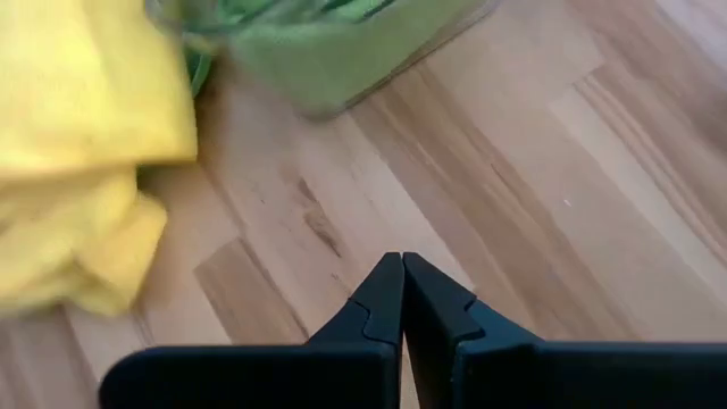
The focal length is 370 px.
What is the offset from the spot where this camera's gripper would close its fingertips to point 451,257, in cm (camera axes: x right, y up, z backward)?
(3.3, -0.9, -8.7)

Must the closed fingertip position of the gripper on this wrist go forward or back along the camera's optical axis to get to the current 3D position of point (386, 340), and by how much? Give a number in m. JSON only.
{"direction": "back", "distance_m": 0.050}

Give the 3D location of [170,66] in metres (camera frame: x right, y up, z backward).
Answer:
(-0.117, 0.082, -0.214)

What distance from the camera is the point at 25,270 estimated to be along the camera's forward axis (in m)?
0.198

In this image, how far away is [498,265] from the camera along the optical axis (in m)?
0.192

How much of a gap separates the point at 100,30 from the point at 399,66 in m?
0.168

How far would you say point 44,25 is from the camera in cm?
19.2

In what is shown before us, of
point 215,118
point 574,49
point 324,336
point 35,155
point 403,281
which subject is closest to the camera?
point 324,336

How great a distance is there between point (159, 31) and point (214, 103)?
49 millimetres

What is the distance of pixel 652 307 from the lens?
17.6cm

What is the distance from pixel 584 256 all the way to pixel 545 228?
2.2 centimetres

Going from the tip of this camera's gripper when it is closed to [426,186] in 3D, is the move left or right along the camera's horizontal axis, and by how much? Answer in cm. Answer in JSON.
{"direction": "right", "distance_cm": 2.1}

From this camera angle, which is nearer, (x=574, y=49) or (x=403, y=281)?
(x=403, y=281)

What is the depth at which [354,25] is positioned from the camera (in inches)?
5.92

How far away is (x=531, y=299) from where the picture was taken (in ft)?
0.611

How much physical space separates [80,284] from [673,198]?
324mm

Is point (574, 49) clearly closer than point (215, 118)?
Yes

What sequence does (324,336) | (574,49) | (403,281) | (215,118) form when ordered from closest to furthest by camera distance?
(324,336) < (403,281) < (574,49) < (215,118)

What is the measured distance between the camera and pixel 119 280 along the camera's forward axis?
20.1cm

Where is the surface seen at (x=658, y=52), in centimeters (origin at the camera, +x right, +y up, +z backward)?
(15.1, 8.0, -19.1)

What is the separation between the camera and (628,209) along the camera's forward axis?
0.602 feet

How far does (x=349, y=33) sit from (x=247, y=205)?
120 millimetres

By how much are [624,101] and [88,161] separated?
28.1cm

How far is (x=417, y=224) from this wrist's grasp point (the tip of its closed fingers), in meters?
0.095

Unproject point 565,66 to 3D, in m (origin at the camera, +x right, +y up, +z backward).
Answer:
(0.106, 0.076, -0.199)

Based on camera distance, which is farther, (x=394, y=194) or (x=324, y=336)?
(x=394, y=194)

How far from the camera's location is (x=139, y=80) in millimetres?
206
